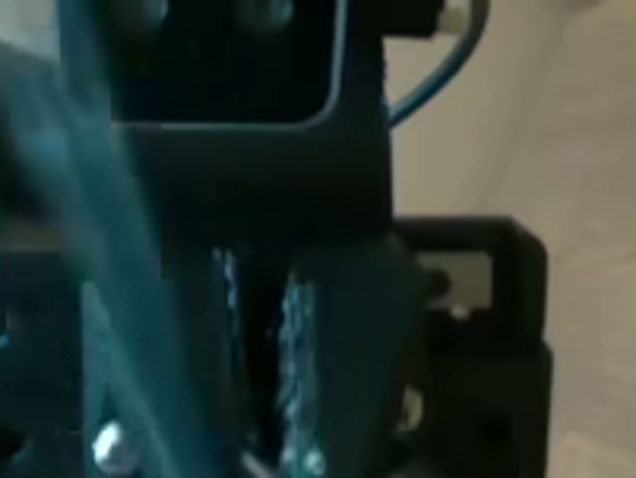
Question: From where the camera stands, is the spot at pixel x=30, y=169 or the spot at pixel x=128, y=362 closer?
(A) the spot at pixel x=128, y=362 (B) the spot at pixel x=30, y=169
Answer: A

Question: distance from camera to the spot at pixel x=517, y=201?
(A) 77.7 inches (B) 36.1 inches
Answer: B

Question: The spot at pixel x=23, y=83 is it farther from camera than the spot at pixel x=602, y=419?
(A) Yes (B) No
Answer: B

